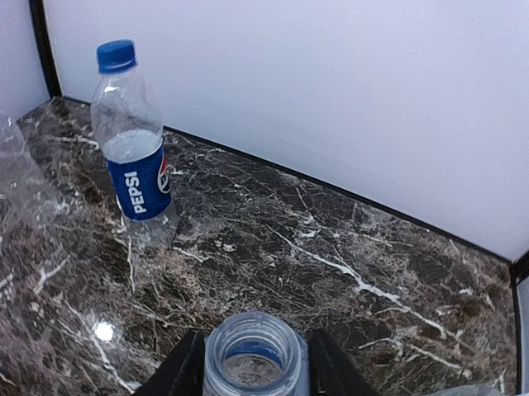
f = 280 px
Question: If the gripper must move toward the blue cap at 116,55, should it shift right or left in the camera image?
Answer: left

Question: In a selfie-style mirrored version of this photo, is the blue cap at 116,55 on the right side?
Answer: yes

